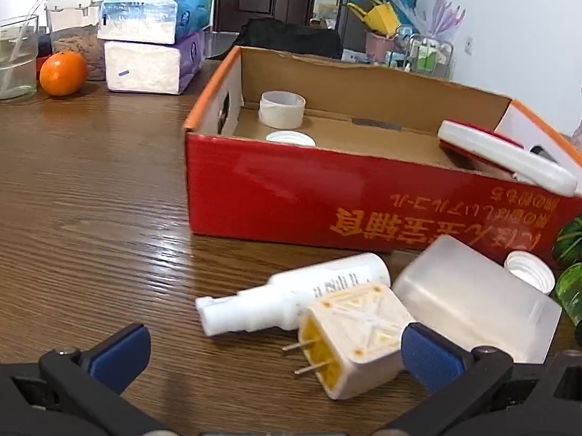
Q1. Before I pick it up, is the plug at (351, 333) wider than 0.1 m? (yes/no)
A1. no

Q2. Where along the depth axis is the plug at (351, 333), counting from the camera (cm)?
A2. Looks like 15.9 cm.

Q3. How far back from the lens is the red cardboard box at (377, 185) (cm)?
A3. 21.5 cm or so.

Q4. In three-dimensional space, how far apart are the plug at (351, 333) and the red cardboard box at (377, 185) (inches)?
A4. roughly 3.6 in

